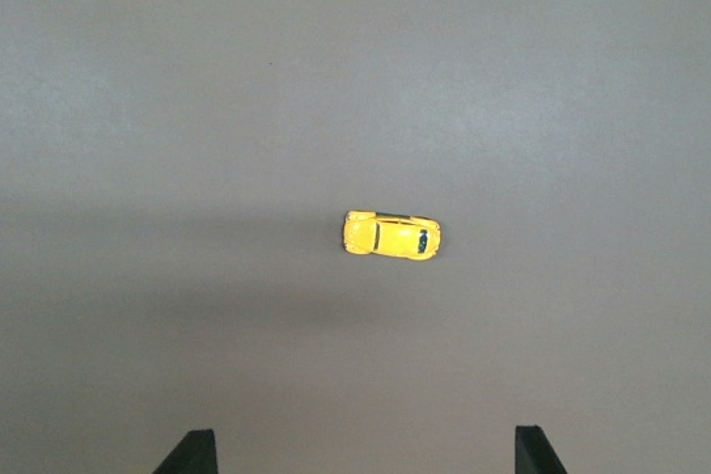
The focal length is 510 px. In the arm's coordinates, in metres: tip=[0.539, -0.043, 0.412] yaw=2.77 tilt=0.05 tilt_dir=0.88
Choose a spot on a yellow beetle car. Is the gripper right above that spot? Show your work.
Yellow beetle car: at (369, 232)
Going straight down, the gripper lands at: (393, 244)
Offset right in the image ~ -0.025 m
Offset up in the image ~ 0.013 m
Image right, in the arm's axes = (cos(yaw), sin(yaw)) = (cos(2.77), sin(2.77)) = (-0.932, 0.363)
Image up, in the arm's axes = (-sin(yaw), cos(yaw)) = (-0.363, -0.932)
Move = offset right * image right + offset up * image up = -0.025 * (-0.932, 0.363) + 0.013 * (-0.363, -0.932) = (0.019, -0.021) m
New position = tip + move = (0.539, -0.043) + (0.019, -0.021) = (0.558, -0.064) m
Length of the move = sqrt(0.019**2 + (-0.021)**2) = 0.028 m
Lined up (within 0.02 m)? 0.028 >= 0.02, so no
